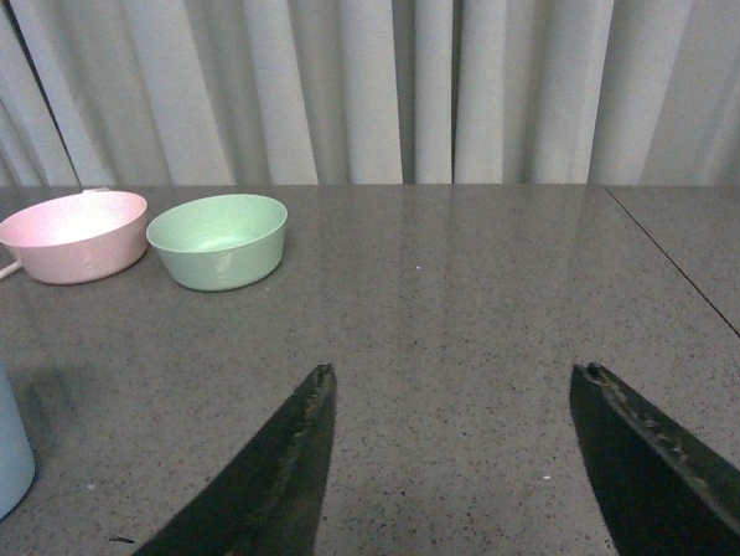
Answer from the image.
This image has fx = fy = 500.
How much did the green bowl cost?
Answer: I can't tell from the photo.
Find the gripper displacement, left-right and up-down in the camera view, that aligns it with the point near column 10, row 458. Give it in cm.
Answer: left: 19 centimetres, then down: 13 centimetres
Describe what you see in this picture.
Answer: A pink bowl and a pale green bowl sit on a speckled grey surface in front of a pale curtain, with part of a light blue object at the left edge and your two dark gripper fingers in the foreground.
